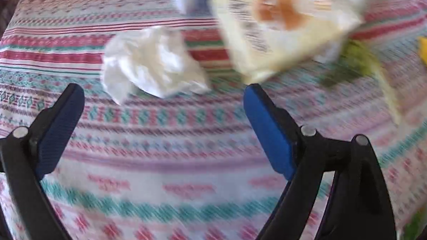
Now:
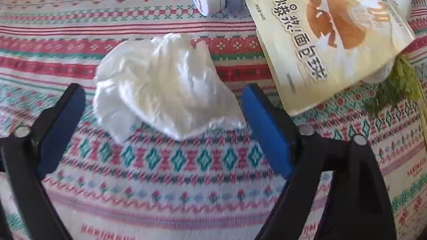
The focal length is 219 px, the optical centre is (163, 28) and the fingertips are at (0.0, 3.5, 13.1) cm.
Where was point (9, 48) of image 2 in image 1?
[28, 45]
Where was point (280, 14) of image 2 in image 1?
[233, 9]
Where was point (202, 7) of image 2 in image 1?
[182, 8]
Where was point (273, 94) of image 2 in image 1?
[233, 70]
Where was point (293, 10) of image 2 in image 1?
[246, 5]
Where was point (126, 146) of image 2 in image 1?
[124, 108]
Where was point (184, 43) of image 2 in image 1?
[165, 31]
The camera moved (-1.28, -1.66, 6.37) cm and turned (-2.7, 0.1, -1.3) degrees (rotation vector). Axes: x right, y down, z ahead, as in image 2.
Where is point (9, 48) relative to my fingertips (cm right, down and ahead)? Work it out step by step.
Match in image 1: (28, 45)
Lens distortion: too large to triangulate
Depth ≈ 21.3 cm
Right of the camera ≈ -18.5 cm
Down from the camera ≈ 2.4 cm
From the fingertips = (right, down, depth) − fingertips = (-18.5, 2.4, 21.3) − (0.0, 3.5, 13.1) = (-18.5, -1.1, 8.2) cm
Between the fingers? no
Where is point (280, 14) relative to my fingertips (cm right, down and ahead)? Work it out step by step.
Match in image 1: (233, 9)
Lens distortion: too large to triangulate
Depth ≈ 13.9 cm
Right of the camera ≈ 8.3 cm
Down from the camera ≈ -1.0 cm
From the fingertips = (right, down, depth) − fingertips = (8.3, -1.0, 13.9) − (0.0, 3.5, 13.1) = (8.3, -4.5, 0.8) cm
Between the fingers? no
